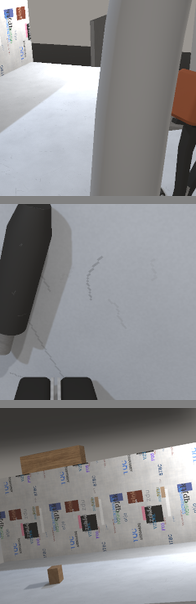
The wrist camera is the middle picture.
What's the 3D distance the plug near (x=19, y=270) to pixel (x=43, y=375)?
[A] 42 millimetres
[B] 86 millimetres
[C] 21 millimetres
[A]
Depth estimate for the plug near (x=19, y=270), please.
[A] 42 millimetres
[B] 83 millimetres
[B]
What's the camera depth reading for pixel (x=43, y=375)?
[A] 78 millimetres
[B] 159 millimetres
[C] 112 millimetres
[C]
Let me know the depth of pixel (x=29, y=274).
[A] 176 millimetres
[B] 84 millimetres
[B]
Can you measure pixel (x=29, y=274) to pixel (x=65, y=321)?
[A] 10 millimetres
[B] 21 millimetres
[B]
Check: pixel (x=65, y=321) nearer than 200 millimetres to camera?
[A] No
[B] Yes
[B]
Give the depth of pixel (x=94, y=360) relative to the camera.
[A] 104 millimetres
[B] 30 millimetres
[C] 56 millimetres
[A]
